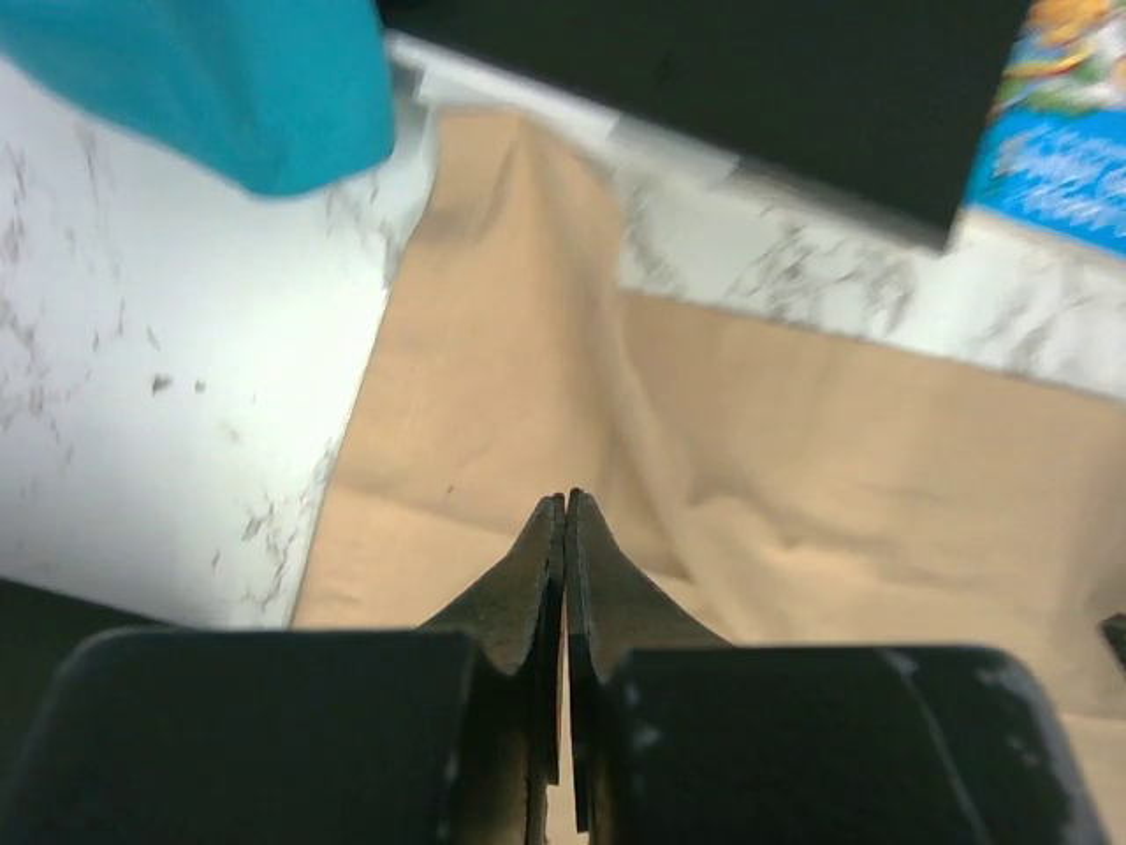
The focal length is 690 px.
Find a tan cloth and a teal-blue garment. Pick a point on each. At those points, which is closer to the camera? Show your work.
Tan cloth: pixel (818, 488), depth ≈ 29.6 cm
Teal-blue garment: pixel (268, 92), depth ≈ 19.5 cm
Depths: 19.5 < 29.6
Closer to the camera: teal-blue garment
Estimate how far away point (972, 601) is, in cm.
31.6
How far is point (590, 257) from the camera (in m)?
0.27
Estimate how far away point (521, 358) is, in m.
0.27
